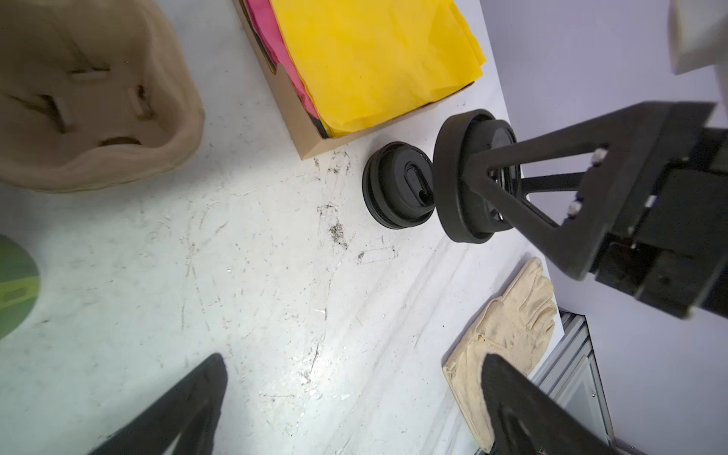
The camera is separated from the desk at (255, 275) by 9 in.
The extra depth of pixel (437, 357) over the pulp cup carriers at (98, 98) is 6 in.
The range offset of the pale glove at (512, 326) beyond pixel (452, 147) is 8 in.
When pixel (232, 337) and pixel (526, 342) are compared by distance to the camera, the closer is pixel (232, 337).
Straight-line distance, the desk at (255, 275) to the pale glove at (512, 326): 14 in.
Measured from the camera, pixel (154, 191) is 8 in away.
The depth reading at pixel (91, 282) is 7 in.
